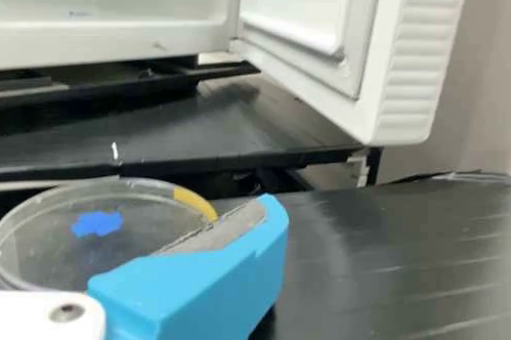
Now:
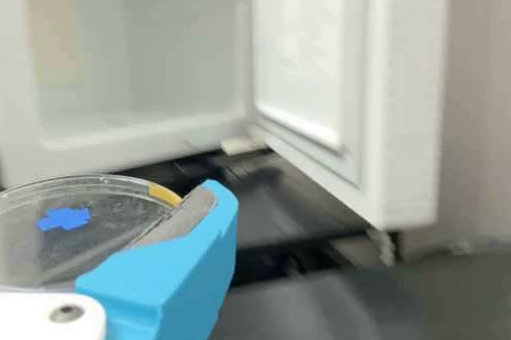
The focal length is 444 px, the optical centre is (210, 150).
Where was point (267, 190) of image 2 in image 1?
[241, 106]
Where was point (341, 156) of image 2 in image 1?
[337, 64]
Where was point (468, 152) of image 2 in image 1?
[466, 79]
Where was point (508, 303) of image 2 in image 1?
[497, 233]
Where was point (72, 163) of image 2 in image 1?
[24, 49]
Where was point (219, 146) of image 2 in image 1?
[195, 57]
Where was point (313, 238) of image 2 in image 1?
[289, 156]
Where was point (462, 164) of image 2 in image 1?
[456, 93]
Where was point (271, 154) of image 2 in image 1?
[250, 71]
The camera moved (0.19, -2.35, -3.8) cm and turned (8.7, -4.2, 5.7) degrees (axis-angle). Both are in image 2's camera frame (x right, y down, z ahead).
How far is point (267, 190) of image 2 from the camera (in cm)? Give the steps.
In image 1: (241, 106)
Lens distortion: small
Without the rotation = (241, 106) rotated by (-8.7, 4.2, -5.7) degrees = (273, 169)
Disparity in y = 169 - 190 = -21 px
Pixels from centre = 169 - 150 = 19 px
Depth = (focal length × move down - pixels from centre × move ahead) / disparity = (444 × (-2.35) - 19 × (-3.8)) / (-21) = (-1043.4 - (-72.2)) / (-21) = -971.2 / (-21) = 46.2 cm
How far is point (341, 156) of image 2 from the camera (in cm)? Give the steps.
In image 1: (337, 64)
Lens distortion: small
Without the rotation = (337, 64) rotated by (-8.7, 4.2, -5.7) degrees = (364, 117)
Disparity in y = 117 - 156 = -39 px
Pixels from centre = 117 - 150 = -33 px
Depth = (focal length × move down - pixels from centre × move ahead) / disparity = (444 × (-2.35) - (-33) × (-3.8)) / (-39) = (-1043.4 - 125.4) / (-39) = -1168.8 / (-39) = 30.0 cm
